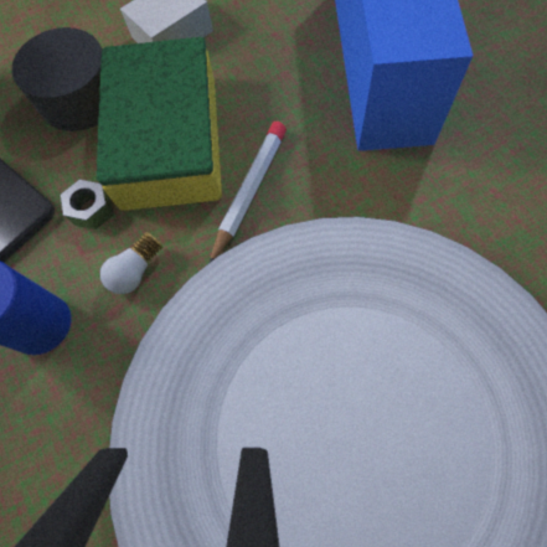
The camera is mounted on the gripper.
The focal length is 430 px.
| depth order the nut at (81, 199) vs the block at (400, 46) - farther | nut |
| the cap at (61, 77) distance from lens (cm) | 29.2 |
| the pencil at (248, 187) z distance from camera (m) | 0.276 |
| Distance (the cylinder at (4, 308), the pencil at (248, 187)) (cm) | 14.8 |
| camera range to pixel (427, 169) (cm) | 28.5 |
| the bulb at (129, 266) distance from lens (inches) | 9.9 |
